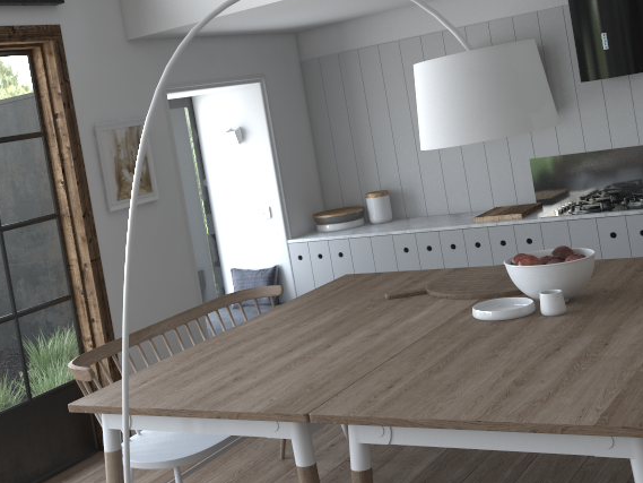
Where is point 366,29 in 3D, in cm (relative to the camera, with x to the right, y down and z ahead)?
(31, -144, 684)

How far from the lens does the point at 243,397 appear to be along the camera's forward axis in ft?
10.2

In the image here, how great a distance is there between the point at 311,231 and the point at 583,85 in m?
2.02

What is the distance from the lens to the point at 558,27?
246 inches

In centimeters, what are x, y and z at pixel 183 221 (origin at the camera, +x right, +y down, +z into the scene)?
(-80, -12, 580)

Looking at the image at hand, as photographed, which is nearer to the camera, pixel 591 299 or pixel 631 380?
pixel 631 380

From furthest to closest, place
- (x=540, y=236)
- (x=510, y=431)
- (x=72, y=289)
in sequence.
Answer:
1. (x=540, y=236)
2. (x=72, y=289)
3. (x=510, y=431)

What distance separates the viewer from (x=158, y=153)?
5641 mm

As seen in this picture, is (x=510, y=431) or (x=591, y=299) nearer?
(x=510, y=431)

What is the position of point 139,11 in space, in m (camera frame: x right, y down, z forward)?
(-1.00, -1.27, 5.38)

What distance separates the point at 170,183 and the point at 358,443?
312cm

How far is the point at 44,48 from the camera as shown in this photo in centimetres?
497

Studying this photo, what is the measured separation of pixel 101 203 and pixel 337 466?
181cm

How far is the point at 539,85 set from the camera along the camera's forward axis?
3.29 m

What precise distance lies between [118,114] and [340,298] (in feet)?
5.73

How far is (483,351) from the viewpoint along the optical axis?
3.27 m

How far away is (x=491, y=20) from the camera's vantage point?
6.44 meters

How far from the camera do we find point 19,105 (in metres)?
4.91

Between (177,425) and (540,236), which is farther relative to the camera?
(540,236)

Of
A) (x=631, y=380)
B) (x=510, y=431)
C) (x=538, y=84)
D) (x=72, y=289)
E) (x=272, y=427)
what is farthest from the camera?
(x=72, y=289)

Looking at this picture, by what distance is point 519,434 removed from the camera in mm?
2655

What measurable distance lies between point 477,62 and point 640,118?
323 centimetres

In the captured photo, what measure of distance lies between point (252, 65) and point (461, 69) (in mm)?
3513
